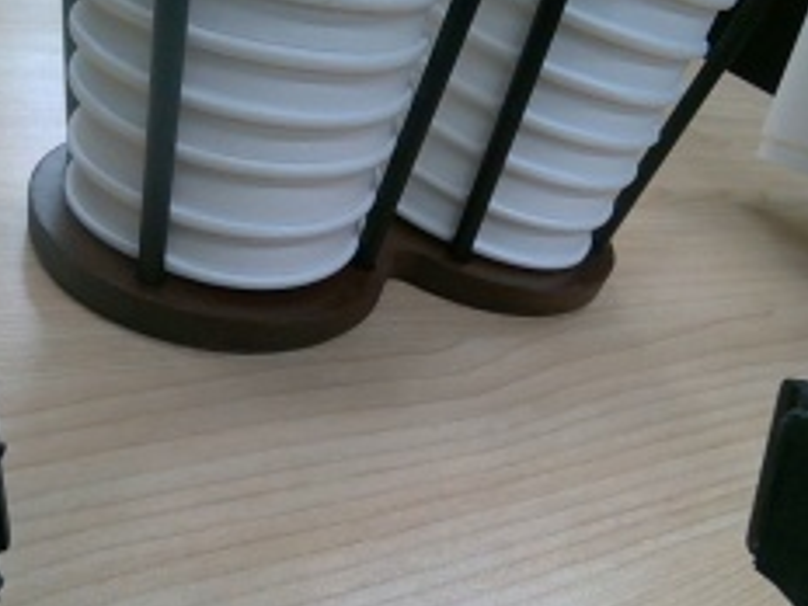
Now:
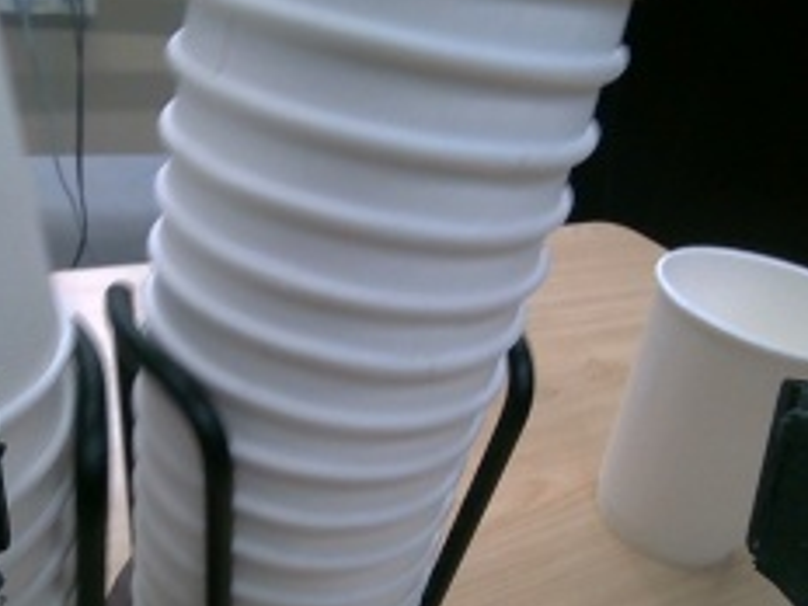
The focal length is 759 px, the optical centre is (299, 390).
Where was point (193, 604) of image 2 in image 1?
[485, 92]
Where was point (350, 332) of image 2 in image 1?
out of view
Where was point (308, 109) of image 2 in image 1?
out of view
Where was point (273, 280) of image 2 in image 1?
out of view
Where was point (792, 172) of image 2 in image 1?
out of view
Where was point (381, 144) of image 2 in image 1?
out of view
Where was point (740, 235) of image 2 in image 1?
hidden
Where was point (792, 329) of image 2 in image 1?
out of view
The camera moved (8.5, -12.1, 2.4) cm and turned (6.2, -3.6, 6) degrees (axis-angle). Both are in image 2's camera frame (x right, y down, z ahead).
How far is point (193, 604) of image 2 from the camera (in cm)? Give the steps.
Match in image 1: (485, 92)
Lens distortion: small
With the camera's turn undone = (485, 92) rotated by (-6.2, 3.6, -6) degrees = (501, 160)
Shift in y = 160 - 604 = -444 px
Pixels from centre = 160 - 390 = -230 px
Depth = (focal length * move down - pixels from centre * move ahead) / shift = (759 * (-12.1) - (-230) * 2.4) / (-444) = (-9183.9 - (-552)) / (-444) = -8631.9 / (-444) = 19.4 cm
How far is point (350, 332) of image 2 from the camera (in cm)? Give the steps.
Match in image 1: out of view, so can't triangulate
Depth ≈ 14.0 cm
